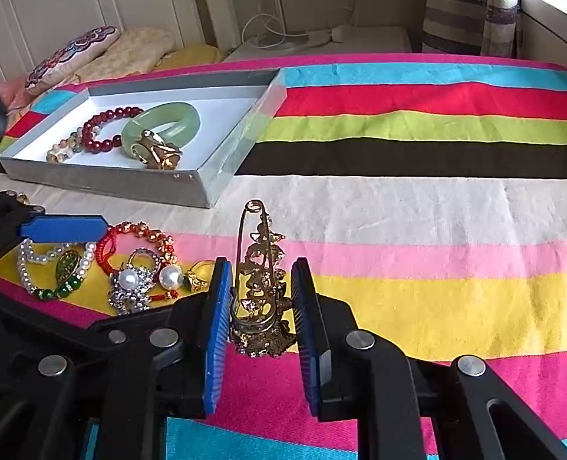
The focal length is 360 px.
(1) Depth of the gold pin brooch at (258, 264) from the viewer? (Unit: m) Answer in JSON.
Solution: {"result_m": 0.127}
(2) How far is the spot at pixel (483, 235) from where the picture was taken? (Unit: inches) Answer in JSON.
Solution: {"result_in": 7.3}
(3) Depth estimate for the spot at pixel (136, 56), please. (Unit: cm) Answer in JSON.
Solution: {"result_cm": 94.6}
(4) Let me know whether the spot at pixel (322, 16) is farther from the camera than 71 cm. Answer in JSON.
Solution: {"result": true}
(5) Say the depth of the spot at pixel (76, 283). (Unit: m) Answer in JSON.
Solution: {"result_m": 0.203}
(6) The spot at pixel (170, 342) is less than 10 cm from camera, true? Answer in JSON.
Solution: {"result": true}
